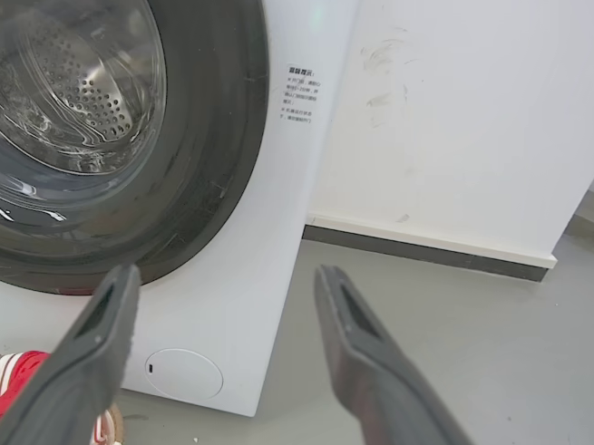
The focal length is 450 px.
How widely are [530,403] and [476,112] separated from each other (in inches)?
23.23

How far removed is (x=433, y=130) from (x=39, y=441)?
1.076m

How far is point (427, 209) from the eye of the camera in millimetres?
1151

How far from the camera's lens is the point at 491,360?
93.9 cm

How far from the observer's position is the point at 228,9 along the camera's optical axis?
350 millimetres

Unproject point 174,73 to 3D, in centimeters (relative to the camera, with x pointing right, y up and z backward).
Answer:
(-11.0, 13.4, -39.6)

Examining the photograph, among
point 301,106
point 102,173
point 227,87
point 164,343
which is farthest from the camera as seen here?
point 164,343

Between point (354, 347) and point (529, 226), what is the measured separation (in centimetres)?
121.2

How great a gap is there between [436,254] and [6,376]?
1019 millimetres

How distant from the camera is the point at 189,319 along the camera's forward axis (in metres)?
0.561

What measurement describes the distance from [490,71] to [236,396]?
81.7 cm

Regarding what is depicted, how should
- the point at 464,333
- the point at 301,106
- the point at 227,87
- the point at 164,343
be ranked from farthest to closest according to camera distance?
the point at 464,333 → the point at 164,343 → the point at 301,106 → the point at 227,87

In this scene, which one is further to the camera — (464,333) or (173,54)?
(464,333)

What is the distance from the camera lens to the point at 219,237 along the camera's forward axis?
498 mm

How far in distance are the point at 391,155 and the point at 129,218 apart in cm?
75.4

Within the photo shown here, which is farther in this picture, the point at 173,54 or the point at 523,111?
the point at 523,111

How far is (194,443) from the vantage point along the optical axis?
0.628 m

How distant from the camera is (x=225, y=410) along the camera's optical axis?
2.142 ft

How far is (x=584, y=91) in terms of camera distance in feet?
3.344

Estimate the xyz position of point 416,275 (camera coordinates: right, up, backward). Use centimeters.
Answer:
(28.7, -13.2, -116.0)

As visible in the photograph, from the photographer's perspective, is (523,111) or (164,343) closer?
(164,343)

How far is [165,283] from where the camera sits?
533mm

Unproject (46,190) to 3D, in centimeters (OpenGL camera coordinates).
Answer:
(-29.6, 4.0, -49.2)
